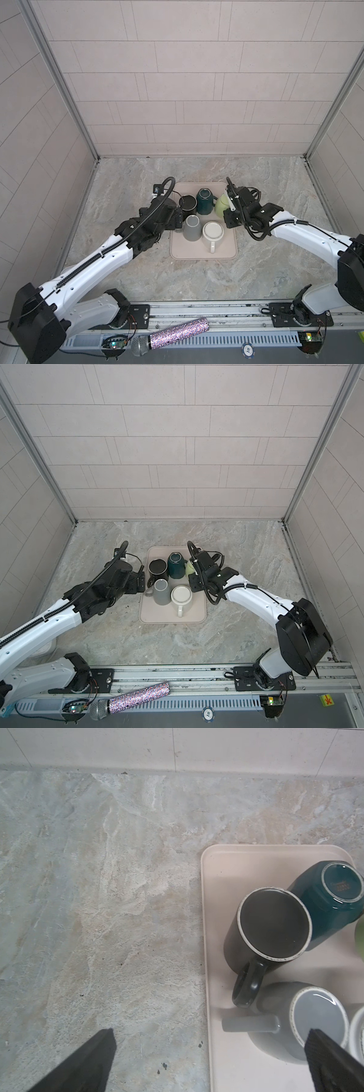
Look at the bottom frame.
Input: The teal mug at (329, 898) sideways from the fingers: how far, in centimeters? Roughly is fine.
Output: right by 12 cm
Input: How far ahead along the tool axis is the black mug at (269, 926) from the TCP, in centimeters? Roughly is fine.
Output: about 12 cm
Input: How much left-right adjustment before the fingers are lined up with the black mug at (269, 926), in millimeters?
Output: right by 58 mm
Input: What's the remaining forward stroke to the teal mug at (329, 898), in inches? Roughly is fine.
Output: about 5 in
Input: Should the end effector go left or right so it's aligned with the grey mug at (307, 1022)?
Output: right
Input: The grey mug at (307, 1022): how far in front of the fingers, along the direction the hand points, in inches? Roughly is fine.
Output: about 2 in
